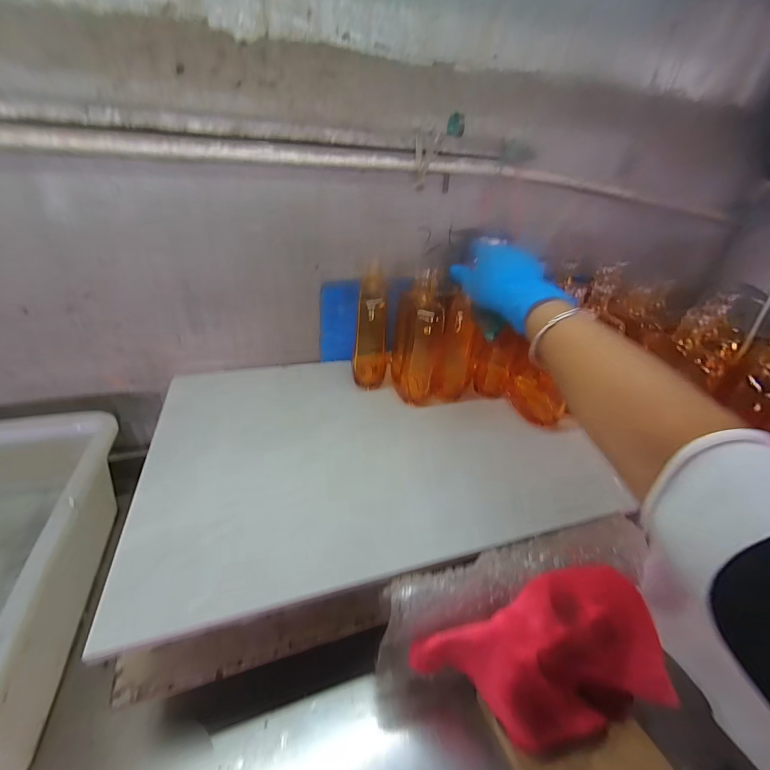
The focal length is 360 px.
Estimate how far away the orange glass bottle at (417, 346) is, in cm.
52.2
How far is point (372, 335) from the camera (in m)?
0.52
